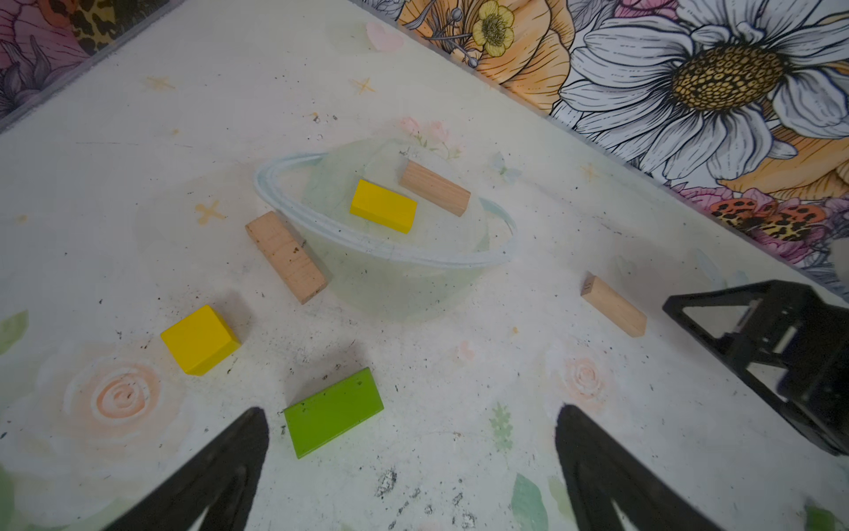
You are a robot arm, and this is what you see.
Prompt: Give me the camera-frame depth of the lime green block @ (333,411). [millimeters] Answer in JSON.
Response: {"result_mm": 200}

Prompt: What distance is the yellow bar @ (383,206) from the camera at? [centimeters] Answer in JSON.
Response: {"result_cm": 28.7}

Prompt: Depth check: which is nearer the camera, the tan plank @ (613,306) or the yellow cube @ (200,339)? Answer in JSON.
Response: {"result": "yellow cube"}

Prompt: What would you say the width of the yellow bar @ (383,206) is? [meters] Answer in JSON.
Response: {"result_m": 0.034}

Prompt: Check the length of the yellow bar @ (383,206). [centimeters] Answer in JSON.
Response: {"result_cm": 6.0}

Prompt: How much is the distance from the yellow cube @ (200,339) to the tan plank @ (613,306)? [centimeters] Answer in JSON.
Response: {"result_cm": 38.7}

